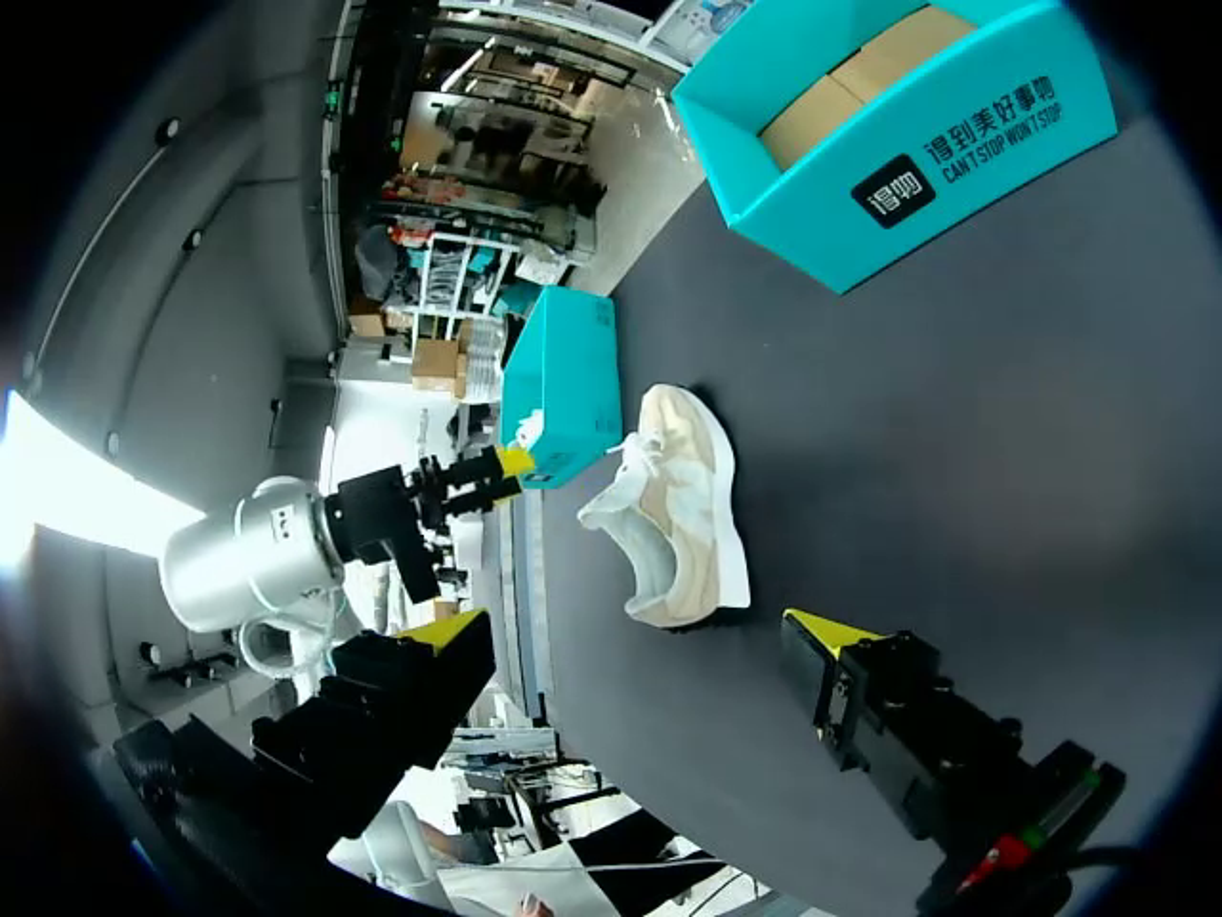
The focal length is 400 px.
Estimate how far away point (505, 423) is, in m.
0.939
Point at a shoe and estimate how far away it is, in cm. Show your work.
Location: (663, 507)
Opposite edges: (579, 517), (730, 499)
Span in the image = sqrt((730 - 579)^2 + (517 - 499)^2) = 152 px
True span: about 15.8 cm
Depth = focal length * true span / span in the image = 400 * 15.8 / 152 = 41.6 cm
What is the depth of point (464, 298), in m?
3.718
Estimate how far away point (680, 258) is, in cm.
54.4
